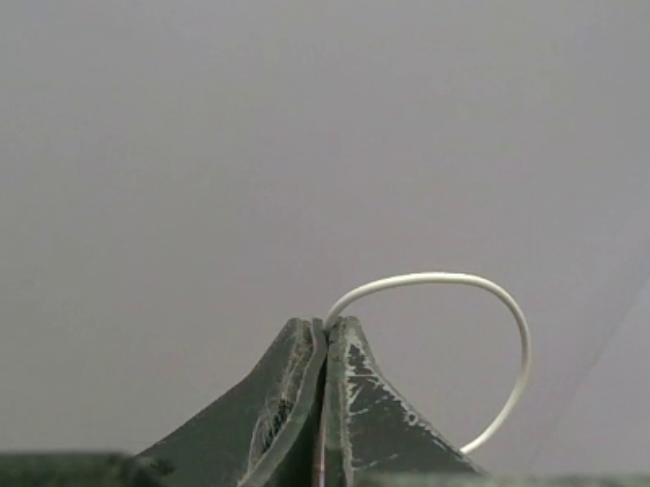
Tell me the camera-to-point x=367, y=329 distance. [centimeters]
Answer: 77.0 centimetres
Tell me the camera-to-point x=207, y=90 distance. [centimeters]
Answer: 58.7 centimetres
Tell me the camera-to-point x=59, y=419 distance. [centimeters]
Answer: 67.1 centimetres
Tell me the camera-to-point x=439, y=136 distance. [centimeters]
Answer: 69.7 centimetres
